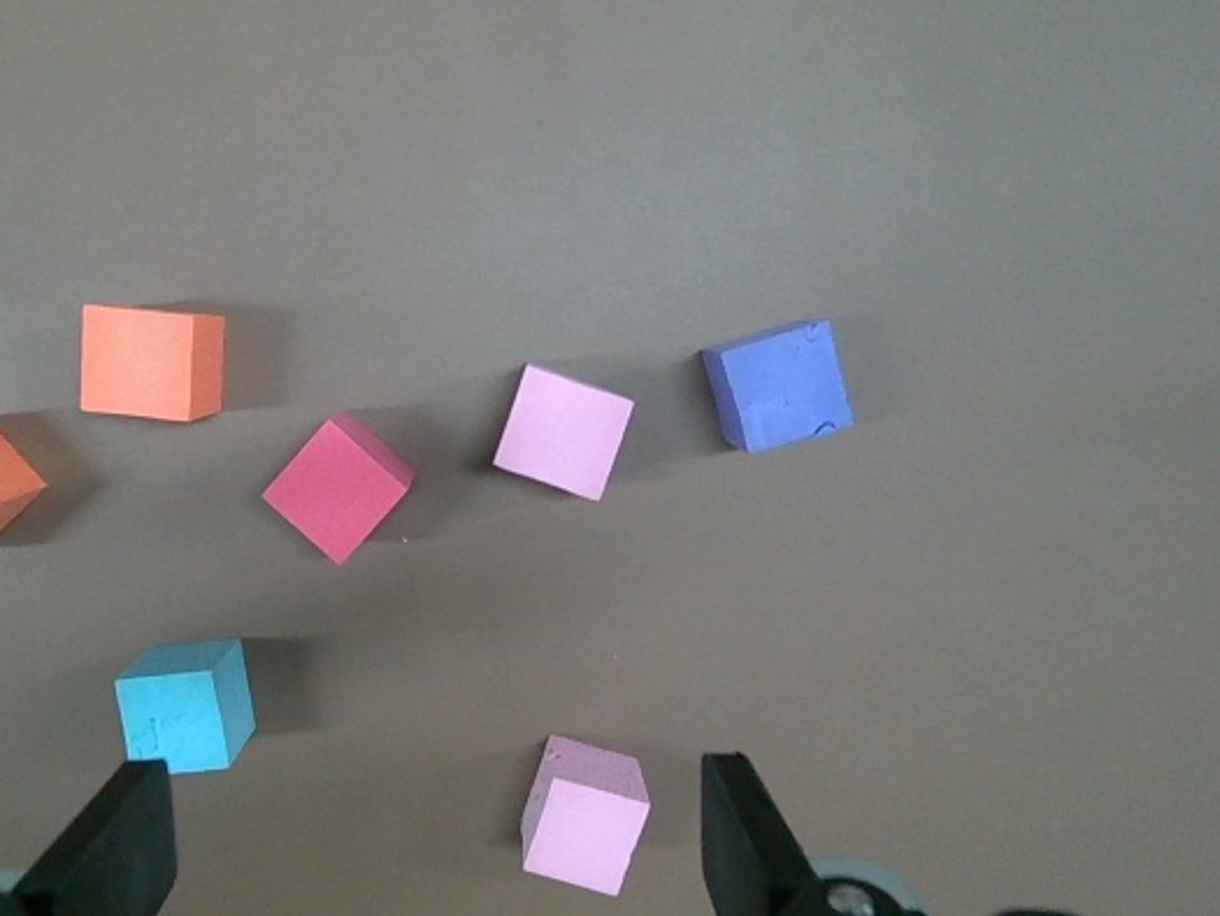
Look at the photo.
**What's the distance between the pink block seen at (589, 800) and the orange block seen at (149, 363) in cm? Answer in JSON.**
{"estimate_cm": 35.2}

**the pink block seen at (589, 800), width
Report lengths in cm. Answer in JSON.**
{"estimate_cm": 6.6}

**Can you estimate how wide the light blue block seen at (779, 377) actually is in cm? Answer in JSON.**
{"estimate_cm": 6.8}

